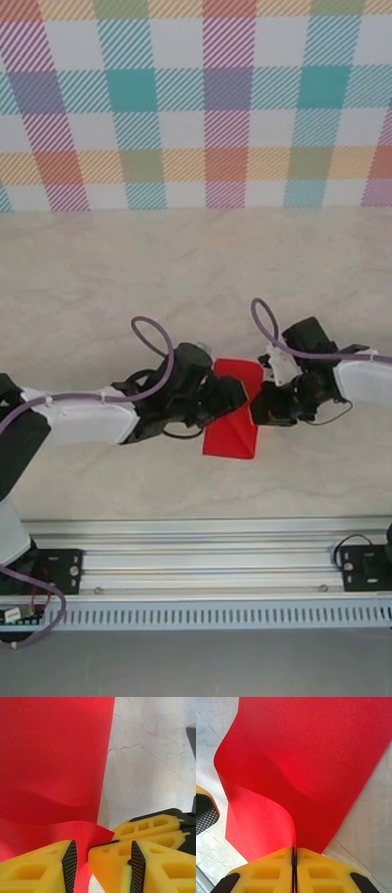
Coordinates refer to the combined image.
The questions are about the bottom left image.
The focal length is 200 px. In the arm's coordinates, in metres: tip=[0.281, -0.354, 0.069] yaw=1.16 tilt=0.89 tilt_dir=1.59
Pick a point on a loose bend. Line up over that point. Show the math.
Loose bend: pixel (38, 737)
Going straight down, the gripper lands at: (47, 826)
Error right in the image ≈ -0.002 m
Error up in the image ≈ 0.054 m
Image right, in the arm's axes = (cos(yaw), sin(yaw)) = (cos(1.16), sin(1.16)) = (0.399, 0.917)
Image up, in the arm's axes = (-sin(yaw), cos(yaw)) = (-0.917, 0.399)
Move = error right × image right + error up × image up = -0.002 × (0.399, 0.917) + 0.054 × (-0.917, 0.399) = (-0.050, 0.020) m
Goal = tip + move = (0.281, -0.354) + (-0.050, 0.020) = (0.231, -0.334) m
Length of the move = √((-0.050)² + 0.020²) = 0.054 m
Lined up already (within 0.02 m)? 0.054 ≥ 0.02, so no
